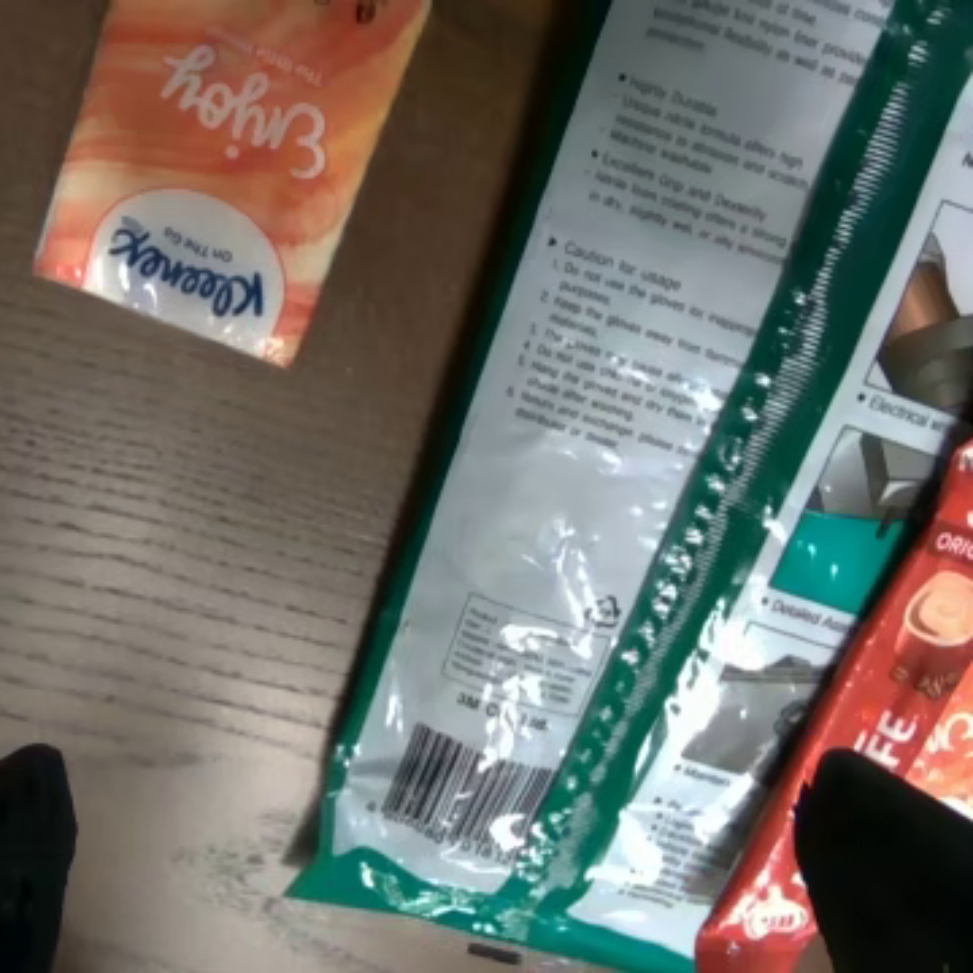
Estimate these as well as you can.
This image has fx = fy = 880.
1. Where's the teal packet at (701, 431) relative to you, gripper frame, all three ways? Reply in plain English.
5.9cm to the right, 0.1cm up and 10.2cm forward, relative to the hand.
